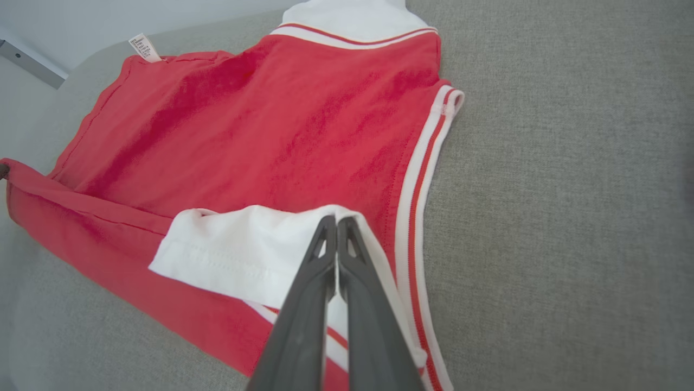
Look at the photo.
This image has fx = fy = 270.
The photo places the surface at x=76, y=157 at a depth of 27.4 cm.
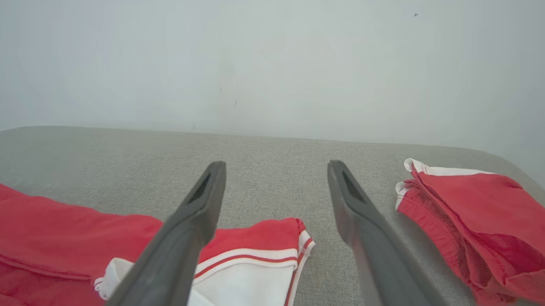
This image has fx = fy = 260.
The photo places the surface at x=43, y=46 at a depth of 62.1 cm.
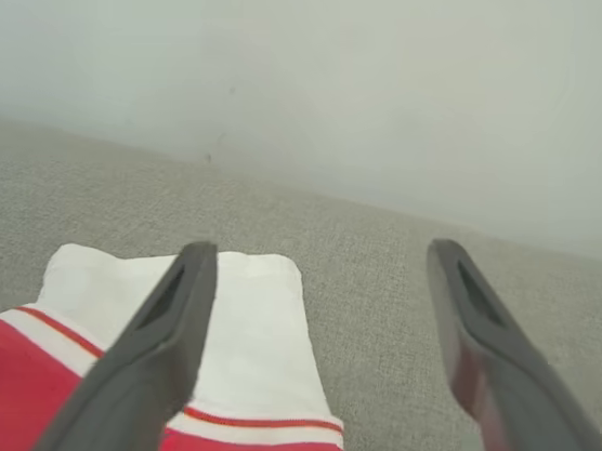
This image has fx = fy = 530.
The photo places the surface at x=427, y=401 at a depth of 23.8 cm.
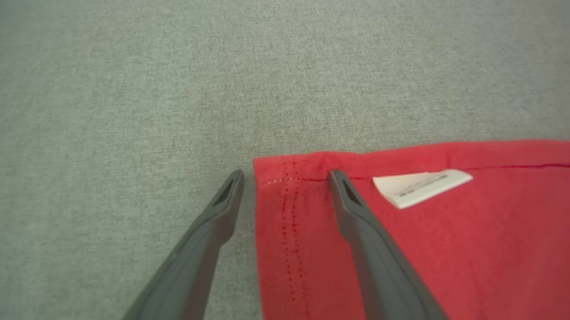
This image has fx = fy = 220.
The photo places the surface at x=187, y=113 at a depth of 10.8 cm.
